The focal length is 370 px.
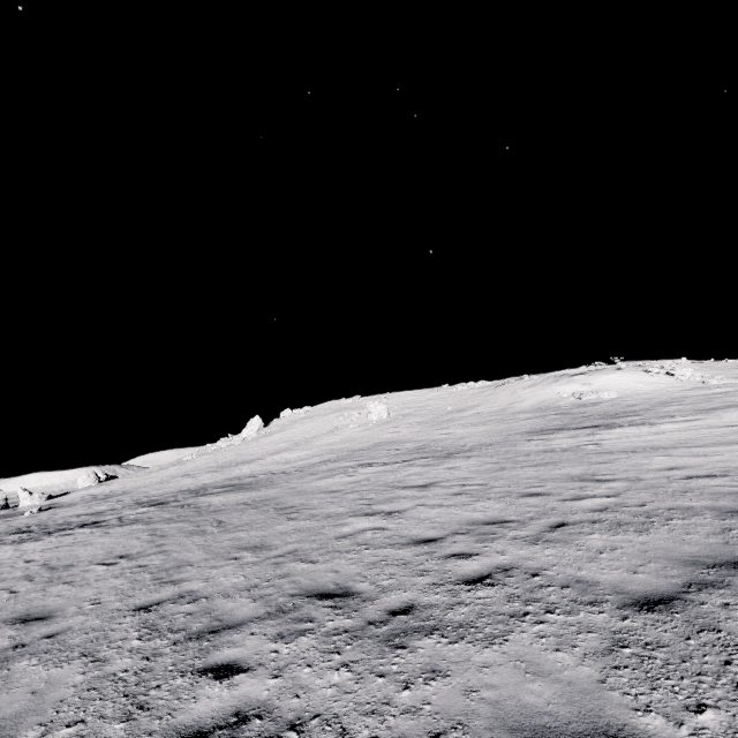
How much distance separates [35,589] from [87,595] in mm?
2200

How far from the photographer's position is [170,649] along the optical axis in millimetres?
5043

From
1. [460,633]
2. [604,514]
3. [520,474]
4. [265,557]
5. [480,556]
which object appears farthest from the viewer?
[520,474]

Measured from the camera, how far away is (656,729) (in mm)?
2764

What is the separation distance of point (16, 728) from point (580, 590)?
6.70 meters

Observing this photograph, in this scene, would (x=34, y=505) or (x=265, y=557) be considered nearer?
(x=265, y=557)

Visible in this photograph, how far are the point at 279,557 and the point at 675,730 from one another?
710 centimetres

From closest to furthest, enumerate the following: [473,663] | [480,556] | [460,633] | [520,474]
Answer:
[473,663] → [460,633] → [480,556] → [520,474]

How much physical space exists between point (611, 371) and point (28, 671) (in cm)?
4159

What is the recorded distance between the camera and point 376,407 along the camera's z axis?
44.8 meters

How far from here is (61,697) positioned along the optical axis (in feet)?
14.3

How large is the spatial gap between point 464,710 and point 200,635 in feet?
13.0

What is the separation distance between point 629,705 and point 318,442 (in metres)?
37.5

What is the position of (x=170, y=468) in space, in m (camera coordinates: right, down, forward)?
(-25.37, 12.72, 47.06)

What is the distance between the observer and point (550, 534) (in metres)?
7.08

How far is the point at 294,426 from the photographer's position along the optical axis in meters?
53.2

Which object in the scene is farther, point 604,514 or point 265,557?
point 265,557

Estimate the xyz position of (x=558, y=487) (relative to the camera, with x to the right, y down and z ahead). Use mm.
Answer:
(5337, 3326, 10383)

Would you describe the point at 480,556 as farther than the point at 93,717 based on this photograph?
Yes

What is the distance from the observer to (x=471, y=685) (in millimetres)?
3506

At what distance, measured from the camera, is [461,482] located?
12.9 metres

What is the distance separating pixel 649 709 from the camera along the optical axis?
2941 millimetres

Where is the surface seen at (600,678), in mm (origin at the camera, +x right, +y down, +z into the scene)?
(2095, 2806, 3344)
